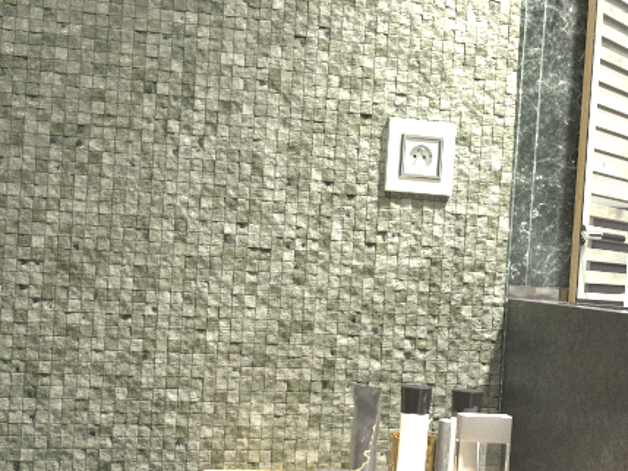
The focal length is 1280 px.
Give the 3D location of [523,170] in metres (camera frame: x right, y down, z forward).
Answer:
(0.38, -0.12, 2.31)

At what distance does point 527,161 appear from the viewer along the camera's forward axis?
2.32m

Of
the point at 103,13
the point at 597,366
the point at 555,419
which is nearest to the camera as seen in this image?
the point at 597,366

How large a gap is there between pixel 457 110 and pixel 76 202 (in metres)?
0.67

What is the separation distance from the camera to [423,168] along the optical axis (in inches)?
89.3

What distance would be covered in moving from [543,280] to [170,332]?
677 mm

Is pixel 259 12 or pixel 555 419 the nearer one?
pixel 555 419

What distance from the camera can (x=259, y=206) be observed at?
2217 mm

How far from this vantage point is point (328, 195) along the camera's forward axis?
224 cm

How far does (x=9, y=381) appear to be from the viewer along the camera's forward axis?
2142 mm

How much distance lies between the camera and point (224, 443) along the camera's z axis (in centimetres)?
220

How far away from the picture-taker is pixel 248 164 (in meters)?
2.22

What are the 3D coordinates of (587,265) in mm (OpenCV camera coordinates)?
(498, 54, 2286)

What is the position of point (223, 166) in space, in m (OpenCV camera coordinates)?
(-0.15, -0.12, 2.21)

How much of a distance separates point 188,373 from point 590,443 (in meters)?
0.70

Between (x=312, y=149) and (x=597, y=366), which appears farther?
(x=312, y=149)

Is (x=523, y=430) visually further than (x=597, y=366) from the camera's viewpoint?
Yes

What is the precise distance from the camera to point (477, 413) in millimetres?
2043

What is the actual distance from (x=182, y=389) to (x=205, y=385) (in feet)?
0.13

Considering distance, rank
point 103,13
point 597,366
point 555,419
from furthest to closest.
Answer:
1. point 103,13
2. point 555,419
3. point 597,366

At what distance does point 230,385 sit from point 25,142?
0.52m

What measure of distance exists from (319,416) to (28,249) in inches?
22.0

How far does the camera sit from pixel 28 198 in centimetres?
215
